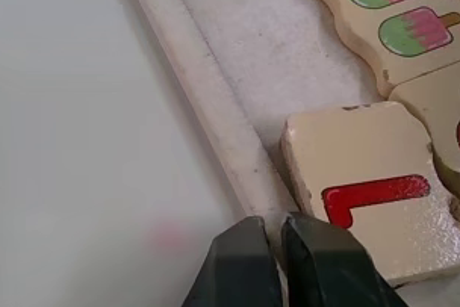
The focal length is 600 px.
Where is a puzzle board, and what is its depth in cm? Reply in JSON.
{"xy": [254, 52], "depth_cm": 12.8}
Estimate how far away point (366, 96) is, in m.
0.124
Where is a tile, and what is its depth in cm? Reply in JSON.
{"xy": [362, 170], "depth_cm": 11.0}
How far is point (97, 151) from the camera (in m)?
0.118
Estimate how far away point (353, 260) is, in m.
0.080
